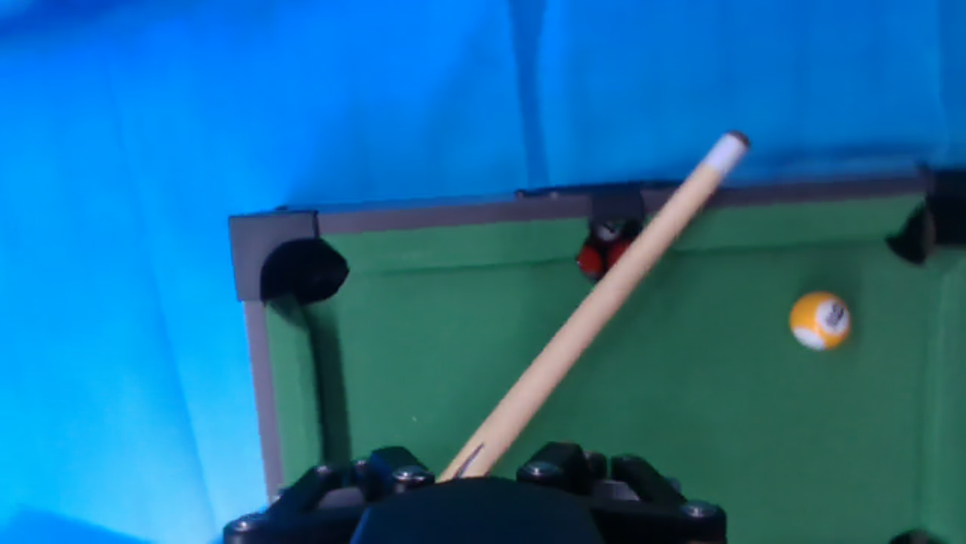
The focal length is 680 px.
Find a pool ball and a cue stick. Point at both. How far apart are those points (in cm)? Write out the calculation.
Pool ball: at (820, 319), depth ≈ 30.4 cm
Cue stick: at (636, 257), depth ≈ 29.3 cm
Difference in the image plane ≈ 8.8 cm
Depth difference = 30.4 - 29.3 = 1.1 cm
Distance = sqrt(difference in the image plane^2 + depth difference^2) = sqrt(8.8^2 + 1.1^2) = 8.9 cm
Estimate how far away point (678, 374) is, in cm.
33.3
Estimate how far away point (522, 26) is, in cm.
35.8
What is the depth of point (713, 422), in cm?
33.7
